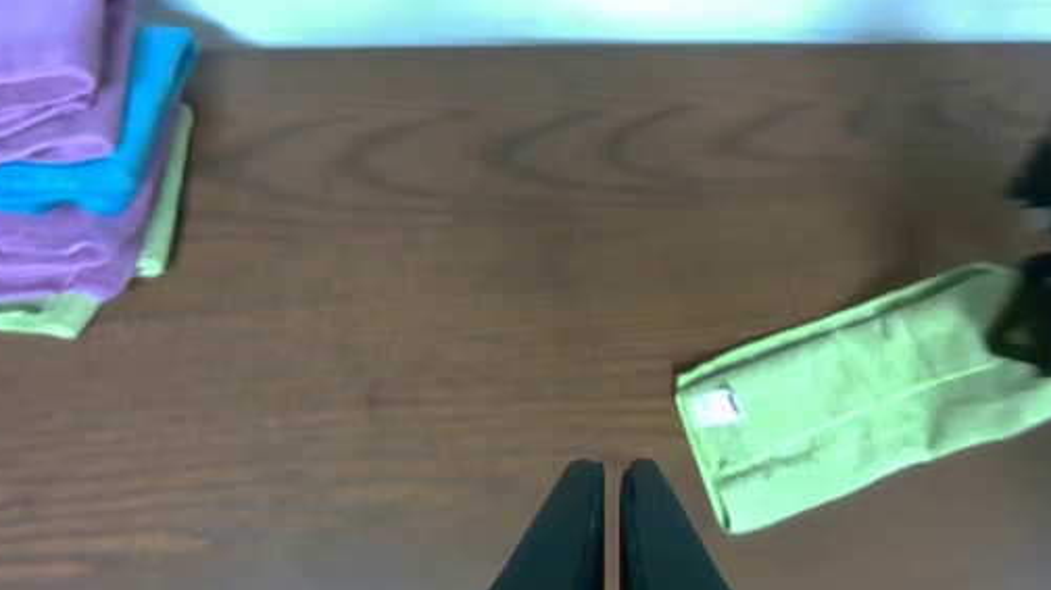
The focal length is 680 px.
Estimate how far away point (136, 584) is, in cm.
38.4
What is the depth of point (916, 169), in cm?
63.7
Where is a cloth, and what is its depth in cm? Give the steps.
Location: (868, 390)
Edge pixels: (850, 308), (908, 465)
Size in the image = sqrt((908 - 850)**2 + (465 - 308)**2) = 167 px
True size ~ 12.6 cm
Depth = focal length * true size / size in the image = 680 * 12.6 / 167 = 51.3 cm
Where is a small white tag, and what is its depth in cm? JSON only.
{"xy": [716, 409], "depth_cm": 49.2}
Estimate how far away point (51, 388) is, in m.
0.409
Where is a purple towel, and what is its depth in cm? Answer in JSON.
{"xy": [34, 15], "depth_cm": 36.4}
